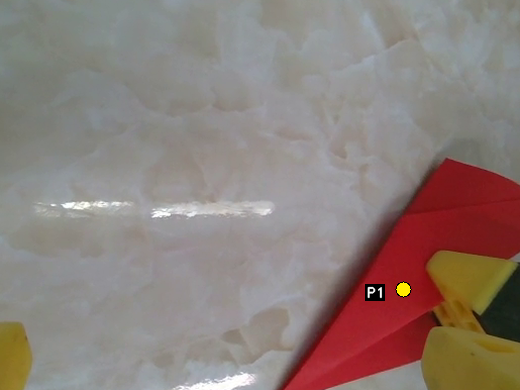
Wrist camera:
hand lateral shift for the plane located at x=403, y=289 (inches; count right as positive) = 3.9
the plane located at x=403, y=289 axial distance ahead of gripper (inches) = 4.3
